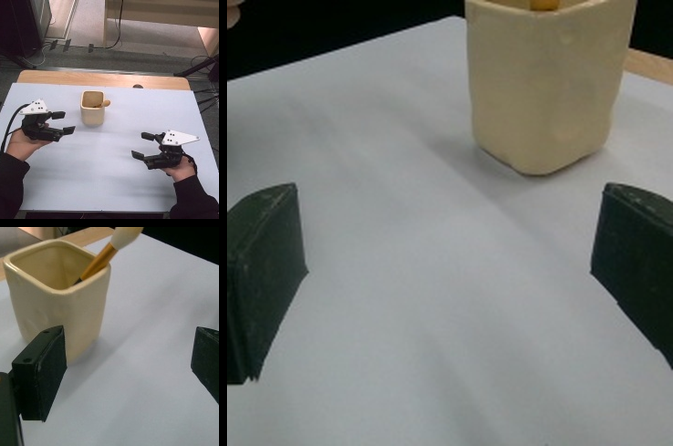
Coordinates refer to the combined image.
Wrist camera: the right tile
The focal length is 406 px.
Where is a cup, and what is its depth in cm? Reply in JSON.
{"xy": [545, 79], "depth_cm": 23.3}
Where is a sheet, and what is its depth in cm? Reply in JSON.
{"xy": [423, 307], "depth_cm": 21.5}
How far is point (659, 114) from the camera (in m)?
0.336
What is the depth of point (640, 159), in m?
0.292
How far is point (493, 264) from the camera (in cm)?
23.2
